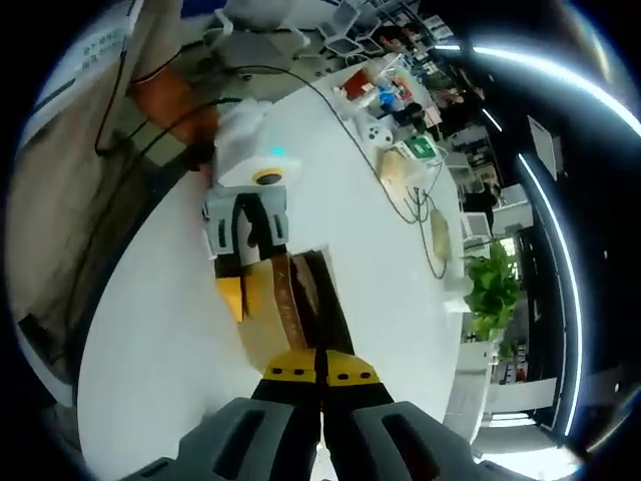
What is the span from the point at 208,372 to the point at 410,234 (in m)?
0.590

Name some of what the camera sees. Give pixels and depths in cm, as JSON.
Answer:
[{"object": "box", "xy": [275, 311], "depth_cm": 15.1}]

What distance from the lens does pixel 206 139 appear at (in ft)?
0.671

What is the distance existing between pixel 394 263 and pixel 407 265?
0.232 ft

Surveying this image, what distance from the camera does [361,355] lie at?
362 mm

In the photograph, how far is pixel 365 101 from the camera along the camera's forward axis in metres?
0.426

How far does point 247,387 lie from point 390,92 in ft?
2.873

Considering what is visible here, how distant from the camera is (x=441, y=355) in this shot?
2.126 feet

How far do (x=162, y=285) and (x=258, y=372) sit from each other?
0.159 m

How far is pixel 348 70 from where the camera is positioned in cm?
61.4

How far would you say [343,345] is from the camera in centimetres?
11.4

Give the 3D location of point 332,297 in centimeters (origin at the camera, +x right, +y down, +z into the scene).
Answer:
(0.1, 2.8, 11.8)

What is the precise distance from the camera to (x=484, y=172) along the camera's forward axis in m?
4.124

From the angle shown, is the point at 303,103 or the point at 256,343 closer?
the point at 256,343

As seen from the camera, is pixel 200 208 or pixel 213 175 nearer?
pixel 213 175

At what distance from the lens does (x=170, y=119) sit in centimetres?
18.9

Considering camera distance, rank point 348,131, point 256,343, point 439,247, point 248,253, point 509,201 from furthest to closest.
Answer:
1. point 509,201
2. point 439,247
3. point 348,131
4. point 248,253
5. point 256,343

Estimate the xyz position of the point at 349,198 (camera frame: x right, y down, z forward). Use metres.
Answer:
(0.039, -0.098, 0.428)
